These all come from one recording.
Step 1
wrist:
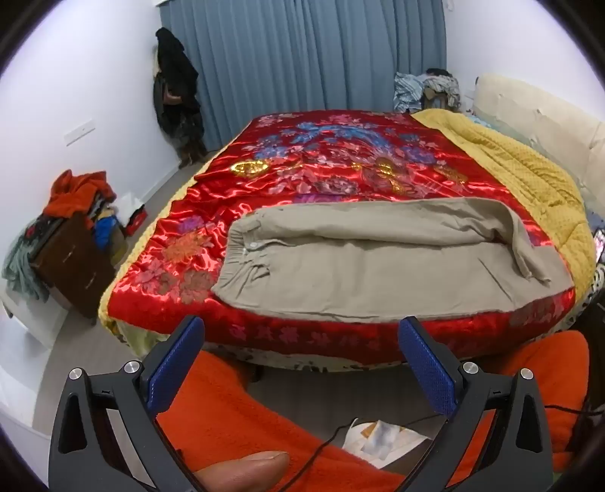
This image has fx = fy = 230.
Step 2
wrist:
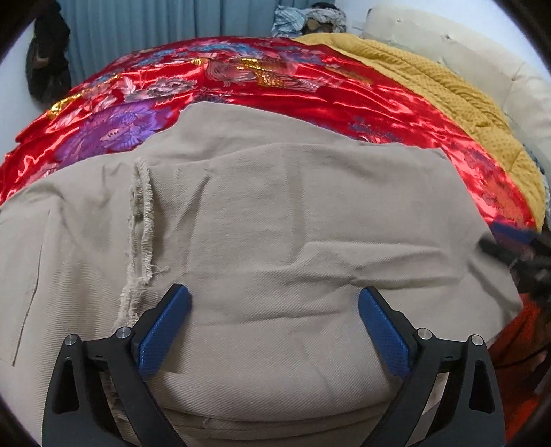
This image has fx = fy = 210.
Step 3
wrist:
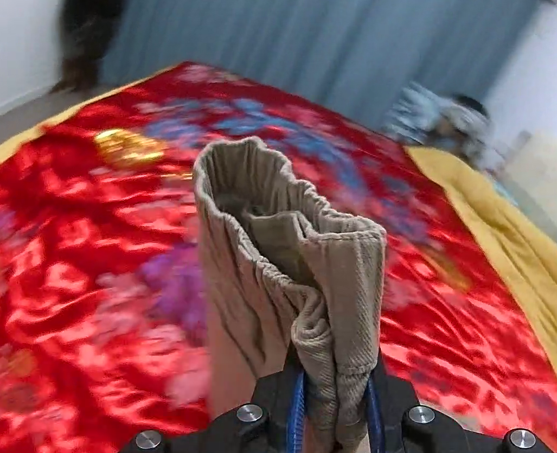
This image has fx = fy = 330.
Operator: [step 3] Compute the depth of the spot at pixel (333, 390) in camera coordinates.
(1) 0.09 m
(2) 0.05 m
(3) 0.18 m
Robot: 1
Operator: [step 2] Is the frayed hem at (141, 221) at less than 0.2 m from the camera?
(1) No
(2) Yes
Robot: 2
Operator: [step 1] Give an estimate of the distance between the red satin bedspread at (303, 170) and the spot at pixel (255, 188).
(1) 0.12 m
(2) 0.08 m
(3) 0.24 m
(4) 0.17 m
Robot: 4
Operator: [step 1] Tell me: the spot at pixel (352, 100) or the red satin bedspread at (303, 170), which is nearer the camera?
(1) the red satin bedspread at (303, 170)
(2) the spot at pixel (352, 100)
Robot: 1
